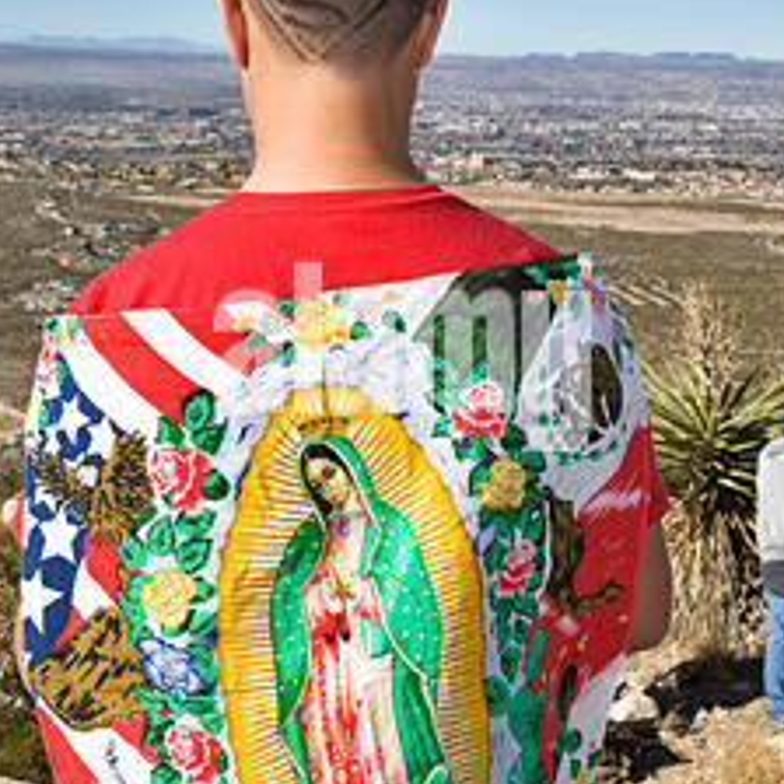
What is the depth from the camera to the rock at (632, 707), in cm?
595.3
